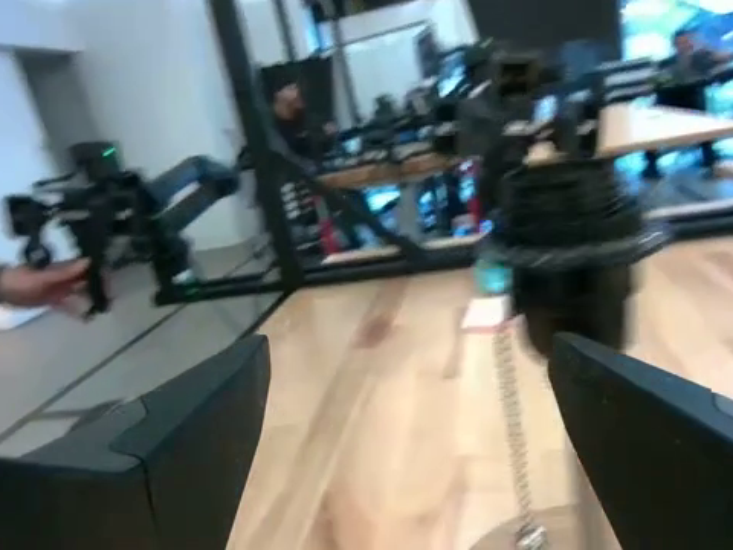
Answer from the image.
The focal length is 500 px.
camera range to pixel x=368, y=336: 24.1 inches
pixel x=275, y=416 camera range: 19.0 inches
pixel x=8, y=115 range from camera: 156.9 inches
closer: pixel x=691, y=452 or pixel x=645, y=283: pixel x=691, y=452
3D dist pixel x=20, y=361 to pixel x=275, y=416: 142.0 inches
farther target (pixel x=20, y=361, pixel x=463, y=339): pixel x=20, y=361
